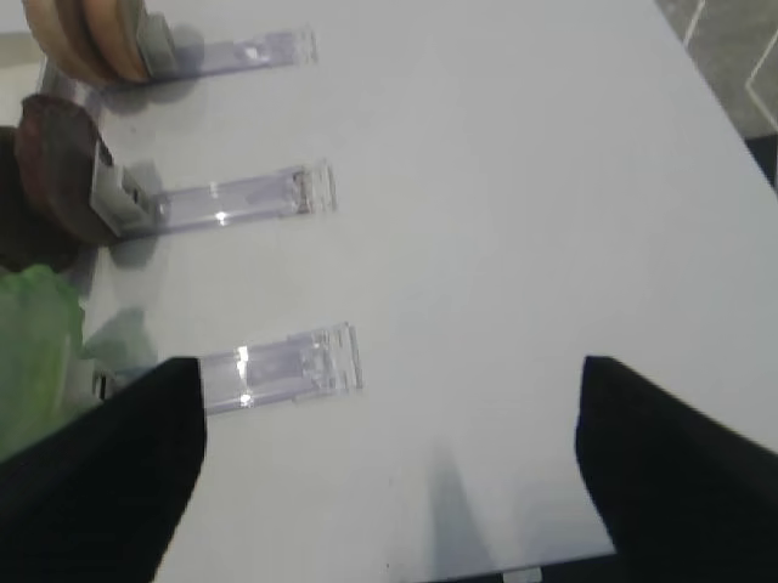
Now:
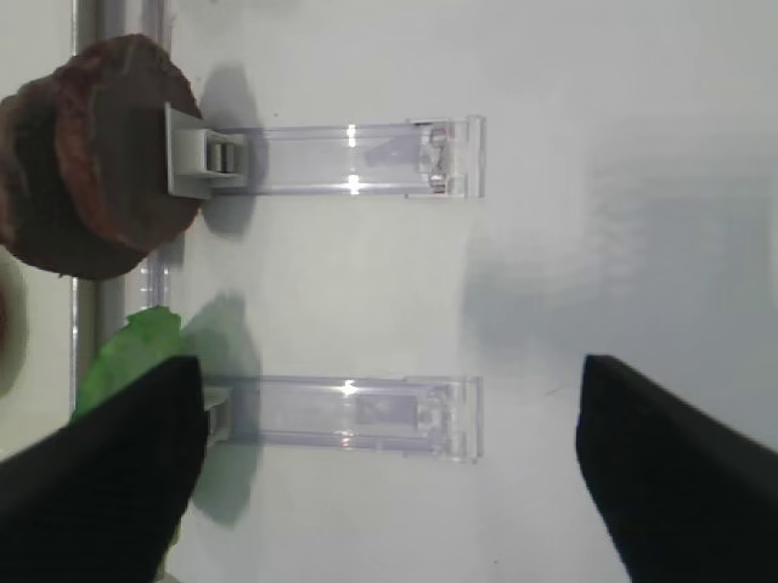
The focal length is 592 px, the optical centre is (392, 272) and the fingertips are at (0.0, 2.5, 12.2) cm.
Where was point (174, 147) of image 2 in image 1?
[98, 177]
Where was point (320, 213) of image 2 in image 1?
[211, 238]
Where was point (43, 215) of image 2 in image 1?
out of view
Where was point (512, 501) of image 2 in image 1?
[394, 418]
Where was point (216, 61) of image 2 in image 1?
[135, 159]
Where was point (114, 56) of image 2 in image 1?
[65, 104]
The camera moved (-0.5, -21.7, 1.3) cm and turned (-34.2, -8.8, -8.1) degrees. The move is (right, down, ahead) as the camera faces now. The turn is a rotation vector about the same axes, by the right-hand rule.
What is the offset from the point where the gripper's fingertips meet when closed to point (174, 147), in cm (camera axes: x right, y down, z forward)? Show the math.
In image 1: (98, 177)
Lens distortion: small
Without the rotation = (98, 177) rotated by (34.2, 8.8, 8.1) degrees = (173, -313)
Shift in y = -313 - 147 = -460 px
Pixels from centre = -313 - 272 = -585 px
Depth = (focal length * move down - pixels from centre * move ahead) / shift = (592 * (-21.7) - (-585) * 1.3) / (-460) = (-12846.4 - (-760.5)) / (-460) = -12085.9 / (-460) = 26.3 cm
Right of the camera = (x - centre x) * depth / focal length = (174 - 392) * 26.3 / 592 = -9.7 cm
Down from the camera = (y - centre y) * depth / focal length = (147 - 272) * 26.3 / 592 = -5.6 cm
From the fingertips = (right, down, depth) - fingertips = (-9.7, -5.6, 26.3) - (0.0, 2.5, 12.2) = (-9.7, -8.1, 14.1) cm
Is that point where the fingertips would close? no
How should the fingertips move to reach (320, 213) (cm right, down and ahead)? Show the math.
In image 1: (211, 238)
Lens distortion: small
Without the rotation = (211, 238) rotated by (34.2, 8.8, 8.1) degrees = (312, -199)
Shift in y = -199 - 213 = -412 px
Pixels from centre = -199 - 272 = -471 px
Depth = (focal length * move down - pixels from centre * move ahead) / shift = (592 * (-21.7) - (-471) * 1.3) / (-412) = (-12846.4 - (-612.3)) / (-412) = -12234.1 / (-412) = 29.7 cm
Right of the camera = (x - centre x) * depth / focal length = (320 - 392) * 29.7 / 592 = -3.6 cm
Down from the camera = (y - centre y) * depth / focal length = (213 - 272) * 29.7 / 592 = -3.0 cm
From the fingertips = (right, down, depth) - fingertips = (-3.6, -3.0, 29.7) - (0.0, 2.5, 12.2) = (-3.6, -5.5, 17.5) cm
Is that point where the fingertips would close? no
